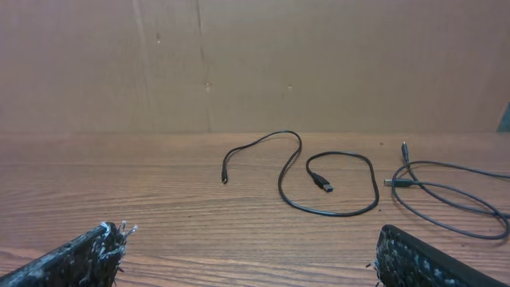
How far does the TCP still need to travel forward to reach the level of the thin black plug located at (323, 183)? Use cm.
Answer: 28.2
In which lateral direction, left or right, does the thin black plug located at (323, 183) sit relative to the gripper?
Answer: right
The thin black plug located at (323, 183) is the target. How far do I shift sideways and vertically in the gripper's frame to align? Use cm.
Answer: 11.1 right; 16.4 down
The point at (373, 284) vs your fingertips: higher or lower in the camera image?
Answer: lower
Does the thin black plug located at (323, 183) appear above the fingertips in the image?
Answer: yes
